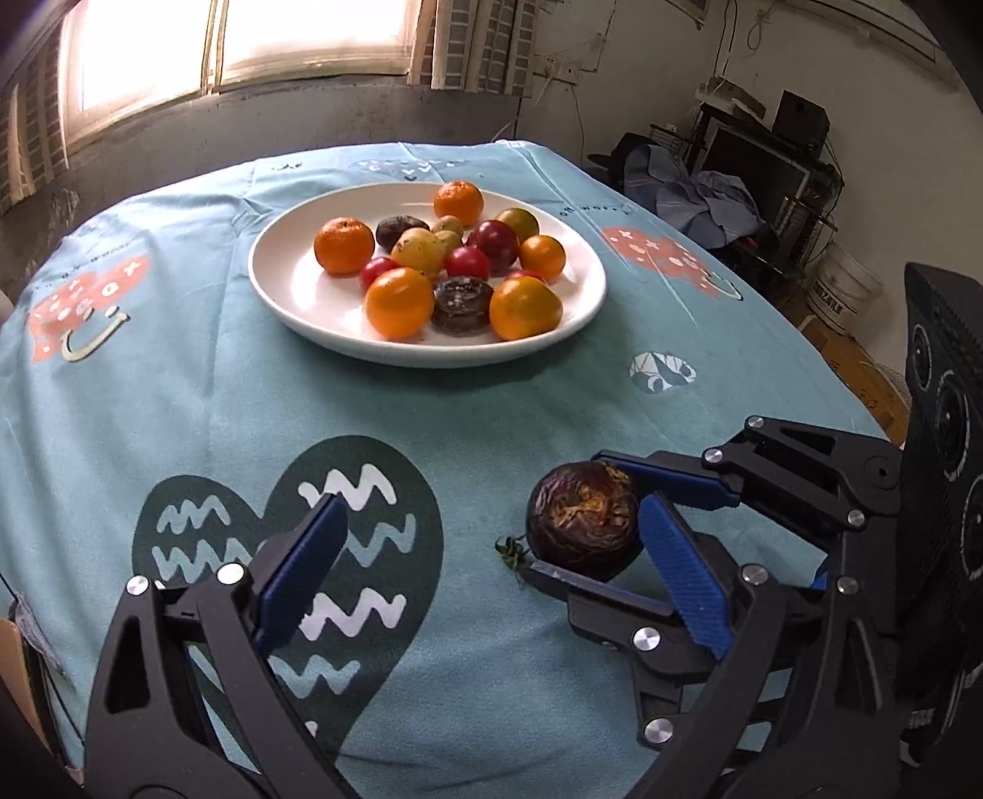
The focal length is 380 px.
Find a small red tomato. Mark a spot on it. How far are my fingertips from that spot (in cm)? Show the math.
Where the fingertips would meet: at (490, 488), depth ≈ 13.1 cm
Small red tomato: at (466, 262), depth ≈ 23.5 cm
Forward = object depth - fingertip depth = 23.5 - 13.1 = 10.4 cm
Right of the fingertips ≈ -1.6 cm
Down from the fingertips ≈ -11.7 cm
Distance = √(forward² + right² + down²) = √(10.4² + (-1.6)² + (-11.7)²) = 15.7 cm
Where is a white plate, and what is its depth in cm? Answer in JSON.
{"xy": [319, 306], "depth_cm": 21.7}
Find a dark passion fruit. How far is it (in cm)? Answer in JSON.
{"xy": [582, 511], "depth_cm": 11.6}
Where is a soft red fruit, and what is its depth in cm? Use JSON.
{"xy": [493, 236], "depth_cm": 25.1}
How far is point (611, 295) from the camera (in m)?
0.281
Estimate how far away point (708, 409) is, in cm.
21.4
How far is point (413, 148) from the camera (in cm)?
50.8
